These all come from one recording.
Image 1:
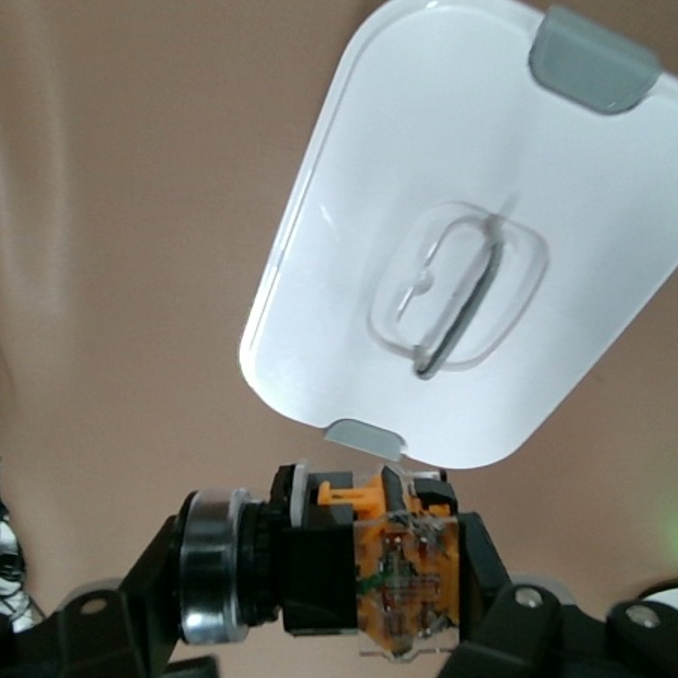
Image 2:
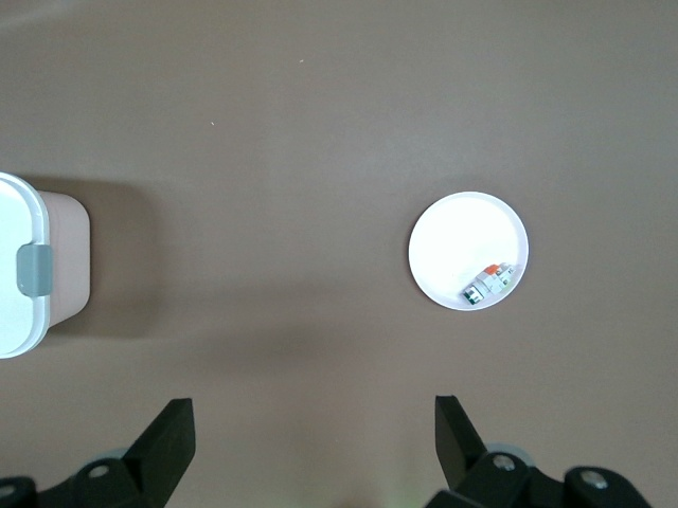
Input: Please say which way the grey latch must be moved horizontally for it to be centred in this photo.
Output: Right.
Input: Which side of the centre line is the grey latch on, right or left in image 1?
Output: Right.
